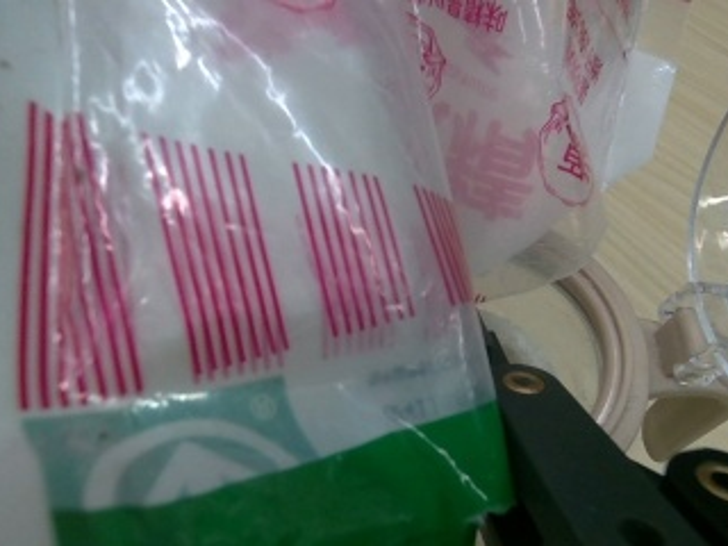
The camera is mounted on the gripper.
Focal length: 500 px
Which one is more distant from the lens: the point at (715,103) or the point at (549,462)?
the point at (715,103)
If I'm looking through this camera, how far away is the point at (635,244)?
24.5 cm
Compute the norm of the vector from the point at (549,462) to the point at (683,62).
36.7 cm
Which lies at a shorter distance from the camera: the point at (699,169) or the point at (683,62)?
the point at (699,169)
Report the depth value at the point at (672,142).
28.4 cm
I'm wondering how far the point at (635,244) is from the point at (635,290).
2.8 cm
